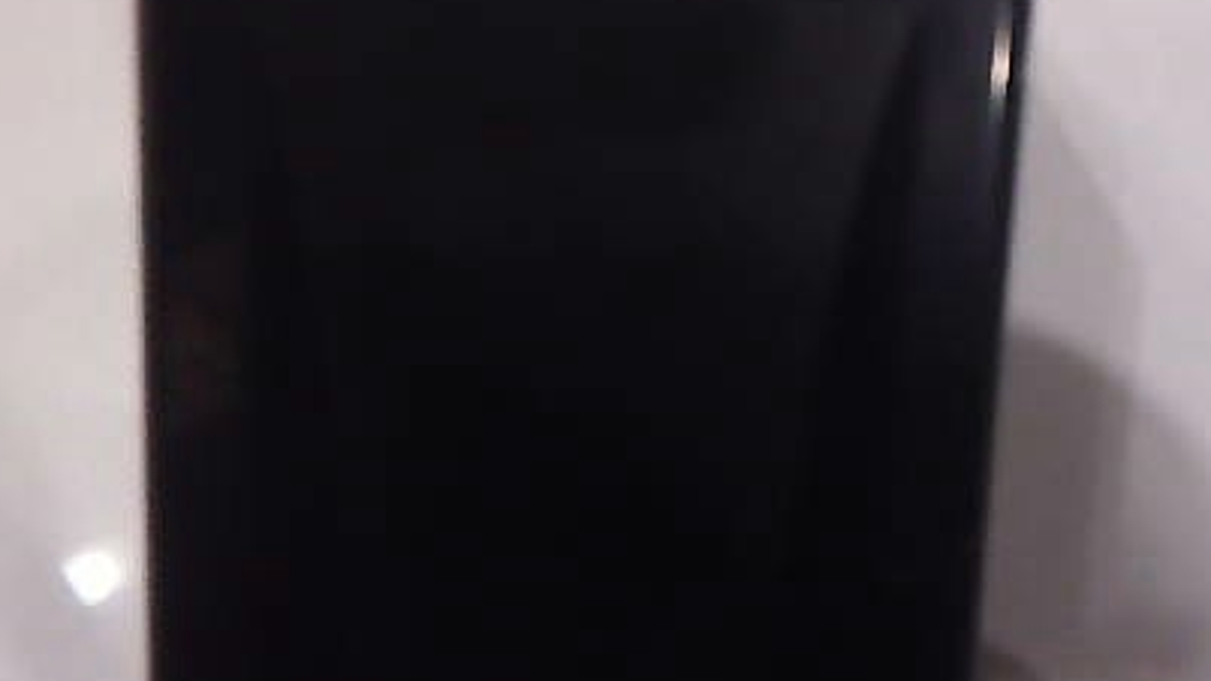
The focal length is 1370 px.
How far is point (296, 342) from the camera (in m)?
0.076
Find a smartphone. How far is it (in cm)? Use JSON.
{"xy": [576, 200], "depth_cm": 7.3}
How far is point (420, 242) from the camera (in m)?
0.074
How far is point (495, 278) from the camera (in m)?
0.074
